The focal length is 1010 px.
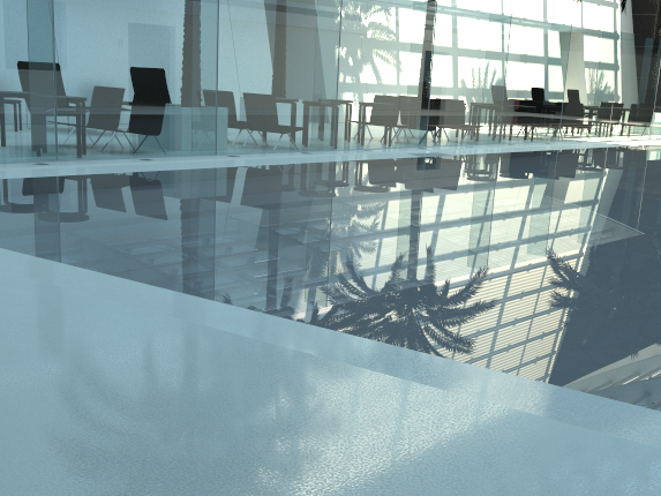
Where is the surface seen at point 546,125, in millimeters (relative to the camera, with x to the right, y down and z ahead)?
(4957, -2780, 23526)

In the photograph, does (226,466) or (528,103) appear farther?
(528,103)

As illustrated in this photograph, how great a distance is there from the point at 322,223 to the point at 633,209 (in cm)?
439

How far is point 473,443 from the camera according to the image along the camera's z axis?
3.71 metres

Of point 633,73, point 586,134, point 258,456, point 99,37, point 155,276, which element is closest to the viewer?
point 258,456

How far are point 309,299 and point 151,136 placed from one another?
8646 millimetres

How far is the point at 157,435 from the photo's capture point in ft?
11.9

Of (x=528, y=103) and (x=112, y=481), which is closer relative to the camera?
(x=112, y=481)

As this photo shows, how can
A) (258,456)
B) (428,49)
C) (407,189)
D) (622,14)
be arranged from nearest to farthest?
(258,456) < (407,189) < (428,49) < (622,14)

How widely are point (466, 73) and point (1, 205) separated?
42.2 ft

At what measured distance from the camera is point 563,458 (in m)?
3.60

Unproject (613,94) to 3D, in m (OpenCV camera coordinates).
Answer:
(7.19, -3.87, 26.11)

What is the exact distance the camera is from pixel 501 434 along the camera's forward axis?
3.83 m

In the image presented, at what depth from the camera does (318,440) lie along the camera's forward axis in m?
3.67

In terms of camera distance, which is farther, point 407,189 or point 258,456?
point 407,189

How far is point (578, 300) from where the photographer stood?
21.7ft

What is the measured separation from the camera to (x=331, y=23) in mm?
17042

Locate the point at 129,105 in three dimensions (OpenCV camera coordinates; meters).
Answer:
(-2.70, -1.88, 13.97)

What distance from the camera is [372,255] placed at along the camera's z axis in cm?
787

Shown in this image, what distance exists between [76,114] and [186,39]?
7.09 feet

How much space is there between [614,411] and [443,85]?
1612cm

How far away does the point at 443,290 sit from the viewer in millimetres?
6706

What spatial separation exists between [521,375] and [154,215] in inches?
208
